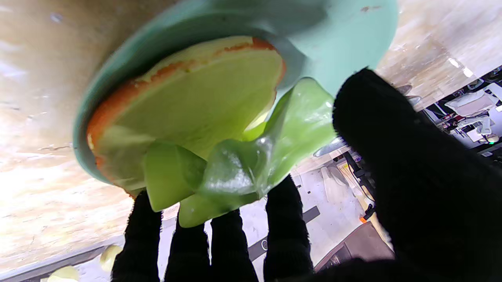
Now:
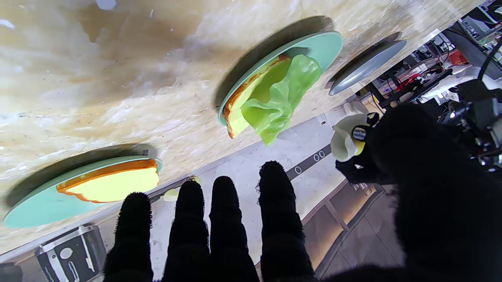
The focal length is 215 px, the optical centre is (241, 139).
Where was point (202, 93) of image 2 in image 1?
[22, 97]
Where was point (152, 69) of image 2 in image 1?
out of view
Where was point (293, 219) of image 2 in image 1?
on the gripper
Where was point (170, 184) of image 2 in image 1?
[62, 258]
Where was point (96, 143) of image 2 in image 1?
out of view
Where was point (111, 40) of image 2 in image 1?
out of view
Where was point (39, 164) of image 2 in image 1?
out of view
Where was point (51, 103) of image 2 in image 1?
out of view
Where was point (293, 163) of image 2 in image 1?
[260, 235]
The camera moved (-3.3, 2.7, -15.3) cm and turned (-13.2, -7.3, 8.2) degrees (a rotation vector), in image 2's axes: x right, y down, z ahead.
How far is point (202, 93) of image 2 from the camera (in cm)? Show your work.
Match in image 1: (22, 97)
Lens distortion: small
Corrected for the turn = (22, 97) rotated by (13.2, 7.3, -8.2) degrees = (55, 79)
Disparity in x = 55 - 202 = -147 px
Pixels from centre = 55 - 241 = -186 px
Depth = (focal length * move right - pixels from centre * move ahead) / disparity = (215 * (-3.3) - (-186) * (-15.3)) / (-147) = (-709.5 - 2845.8) / (-147) = -3555.3 / (-147) = 24.2 cm
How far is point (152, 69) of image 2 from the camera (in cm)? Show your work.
Match in image 1: out of view, so can't triangulate
Depth ~ 16.5 cm
